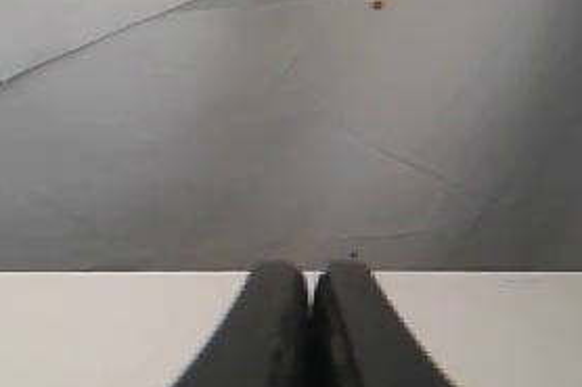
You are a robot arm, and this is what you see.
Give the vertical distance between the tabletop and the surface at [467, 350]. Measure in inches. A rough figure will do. 0 in
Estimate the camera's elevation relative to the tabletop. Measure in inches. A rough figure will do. 12 in
